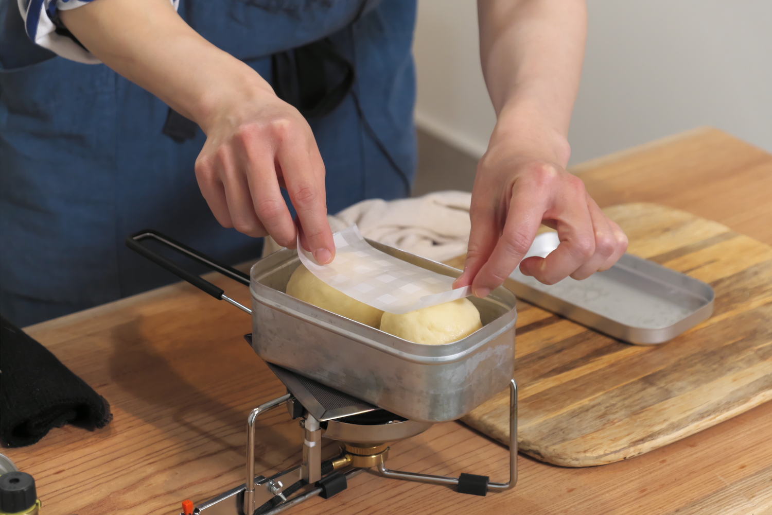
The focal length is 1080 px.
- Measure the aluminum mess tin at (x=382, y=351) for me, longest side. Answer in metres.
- 0.159 metres
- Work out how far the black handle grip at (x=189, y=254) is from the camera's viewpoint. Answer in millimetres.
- 772 millimetres
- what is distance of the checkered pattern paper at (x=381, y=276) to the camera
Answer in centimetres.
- 69.7 centimetres
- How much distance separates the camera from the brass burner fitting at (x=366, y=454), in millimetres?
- 695 millimetres
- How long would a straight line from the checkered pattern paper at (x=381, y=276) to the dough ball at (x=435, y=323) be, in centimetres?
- 5.9 centimetres
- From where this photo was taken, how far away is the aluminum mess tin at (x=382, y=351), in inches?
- 24.7 inches
